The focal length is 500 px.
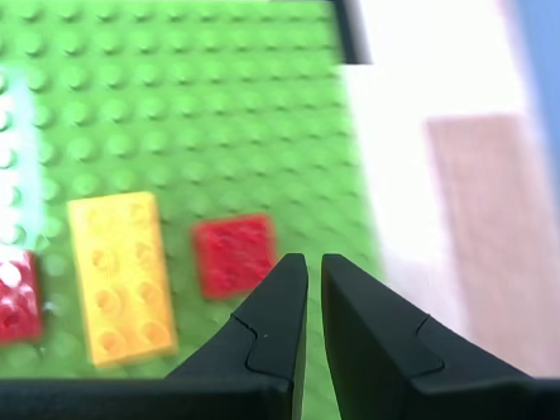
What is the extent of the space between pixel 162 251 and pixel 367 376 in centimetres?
16.6

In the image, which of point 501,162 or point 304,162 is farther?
point 501,162

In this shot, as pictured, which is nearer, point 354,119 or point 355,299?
point 355,299

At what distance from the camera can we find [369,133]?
0.276 meters

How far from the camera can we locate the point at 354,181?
0.265m

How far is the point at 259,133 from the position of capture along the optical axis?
0.248 m

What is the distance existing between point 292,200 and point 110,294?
98 millimetres

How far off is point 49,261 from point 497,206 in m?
0.246

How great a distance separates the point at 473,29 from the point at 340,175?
0.140 metres

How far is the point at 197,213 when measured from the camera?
0.761 ft

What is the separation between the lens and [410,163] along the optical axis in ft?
0.928

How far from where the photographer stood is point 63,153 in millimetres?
216

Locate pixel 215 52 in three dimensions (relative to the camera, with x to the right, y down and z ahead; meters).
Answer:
(-0.032, -0.079, 0.247)

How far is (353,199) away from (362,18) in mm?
107

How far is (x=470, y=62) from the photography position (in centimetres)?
30.8

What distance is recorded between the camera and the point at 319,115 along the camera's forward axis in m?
0.265

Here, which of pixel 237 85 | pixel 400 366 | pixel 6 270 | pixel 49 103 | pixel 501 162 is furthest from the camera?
pixel 501 162

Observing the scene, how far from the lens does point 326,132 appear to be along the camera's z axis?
0.858 ft

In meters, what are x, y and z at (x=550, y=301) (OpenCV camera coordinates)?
(0.165, 0.056, 0.308)

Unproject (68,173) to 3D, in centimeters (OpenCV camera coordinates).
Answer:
(-9.2, -1.6, 21.6)

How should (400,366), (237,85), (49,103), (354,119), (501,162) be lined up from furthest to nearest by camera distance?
1. (501,162)
2. (354,119)
3. (237,85)
4. (49,103)
5. (400,366)
